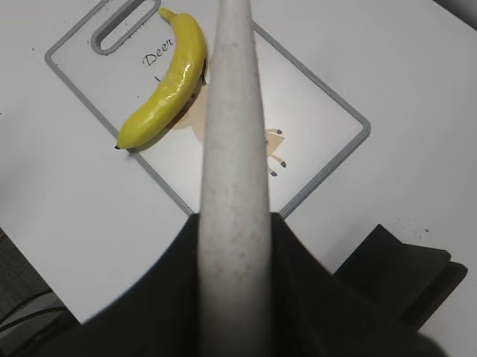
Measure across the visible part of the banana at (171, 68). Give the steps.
Real size ≈ 16.1 cm
Opposite edges: (147, 142), (189, 14)
Size in the image = √((189 - 147)² + (142 - 14)²) = 135 px
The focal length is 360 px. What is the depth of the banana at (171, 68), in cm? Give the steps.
Depth = focal length · real size / size in the image = 360 · 16.1 / 135 = 42.9 cm
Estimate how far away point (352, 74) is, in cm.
42.6
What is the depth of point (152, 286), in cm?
7.7
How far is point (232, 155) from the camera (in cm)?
9.6
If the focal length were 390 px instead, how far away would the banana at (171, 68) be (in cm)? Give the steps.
Depth = focal length · real size / size in the image = 390 · 16.1 / 135 = 46.5 cm
